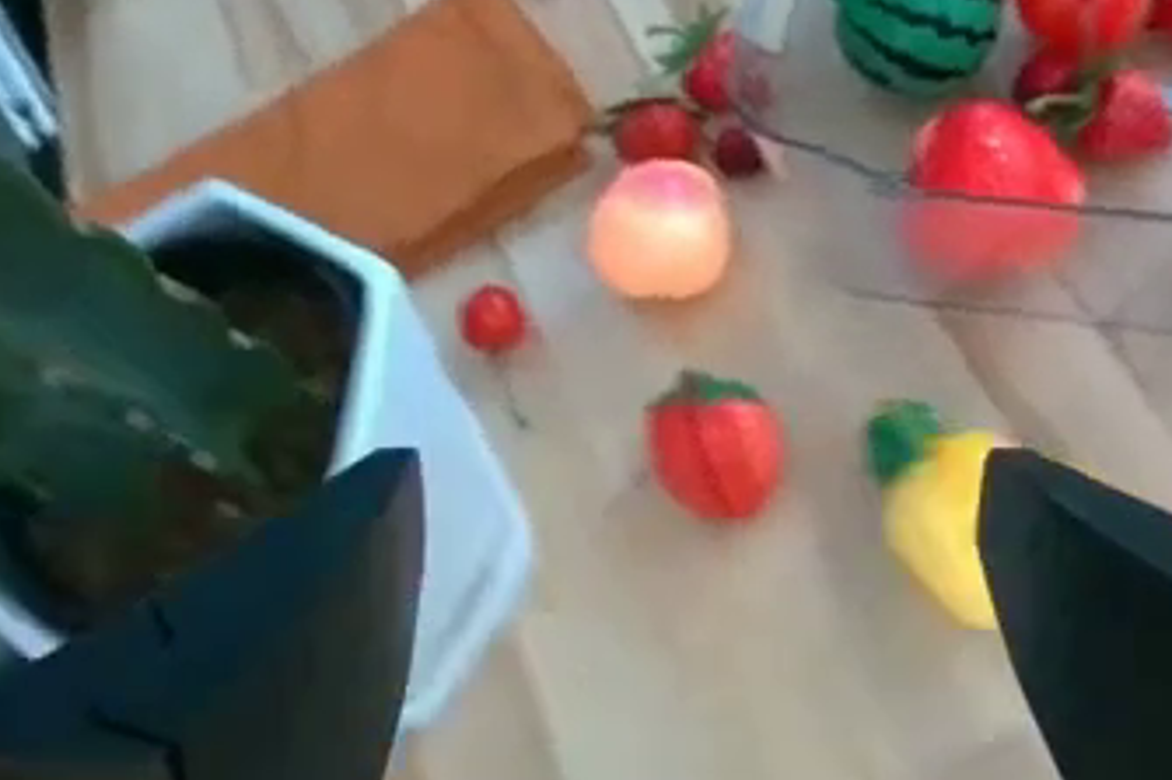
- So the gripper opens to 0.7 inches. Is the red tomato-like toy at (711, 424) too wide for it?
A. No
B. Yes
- B.
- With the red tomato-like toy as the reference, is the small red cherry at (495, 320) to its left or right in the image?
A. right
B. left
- B.
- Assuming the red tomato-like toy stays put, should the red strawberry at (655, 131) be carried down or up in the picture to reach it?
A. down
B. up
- A.
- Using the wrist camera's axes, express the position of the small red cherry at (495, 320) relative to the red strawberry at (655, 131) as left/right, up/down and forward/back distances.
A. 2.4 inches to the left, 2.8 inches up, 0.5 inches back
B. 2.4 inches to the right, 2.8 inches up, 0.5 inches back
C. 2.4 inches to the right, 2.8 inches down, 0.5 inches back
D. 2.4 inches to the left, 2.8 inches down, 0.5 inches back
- D.
